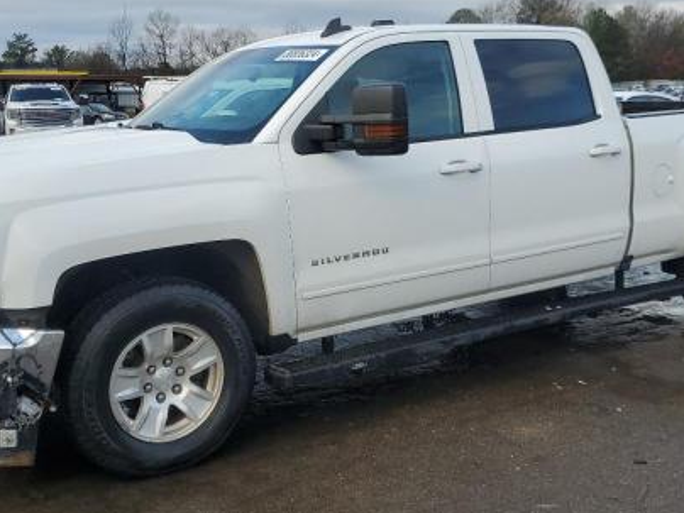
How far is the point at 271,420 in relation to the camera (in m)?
5.11

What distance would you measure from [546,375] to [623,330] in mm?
1267

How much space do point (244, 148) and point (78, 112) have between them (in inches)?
1045

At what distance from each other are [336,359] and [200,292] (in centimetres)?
81

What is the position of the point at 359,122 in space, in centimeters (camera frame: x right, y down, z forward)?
(8, -61, 423)

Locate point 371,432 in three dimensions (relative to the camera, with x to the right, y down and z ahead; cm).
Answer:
(15, 91, 488)

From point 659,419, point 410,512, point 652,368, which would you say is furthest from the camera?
point 652,368

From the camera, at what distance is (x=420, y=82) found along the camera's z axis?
5.07 metres

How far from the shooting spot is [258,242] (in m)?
4.36

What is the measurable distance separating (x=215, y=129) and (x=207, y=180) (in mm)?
547

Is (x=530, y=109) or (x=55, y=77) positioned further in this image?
(x=55, y=77)

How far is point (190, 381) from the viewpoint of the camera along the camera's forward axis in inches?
172

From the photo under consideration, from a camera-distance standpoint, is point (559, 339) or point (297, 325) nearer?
point (297, 325)

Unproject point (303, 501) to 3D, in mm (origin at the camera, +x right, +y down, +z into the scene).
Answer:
(-164, 1055, 4068)

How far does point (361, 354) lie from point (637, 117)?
102 inches

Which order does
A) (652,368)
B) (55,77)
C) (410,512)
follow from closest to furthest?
1. (410,512)
2. (652,368)
3. (55,77)

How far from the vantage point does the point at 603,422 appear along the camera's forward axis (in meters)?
4.93

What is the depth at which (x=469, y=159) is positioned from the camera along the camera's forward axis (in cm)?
506

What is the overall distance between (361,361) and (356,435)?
0.43 meters

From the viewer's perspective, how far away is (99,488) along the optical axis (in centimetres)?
425

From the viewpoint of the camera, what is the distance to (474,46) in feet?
17.4

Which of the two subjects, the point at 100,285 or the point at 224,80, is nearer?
the point at 100,285

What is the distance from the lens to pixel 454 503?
4.00 m
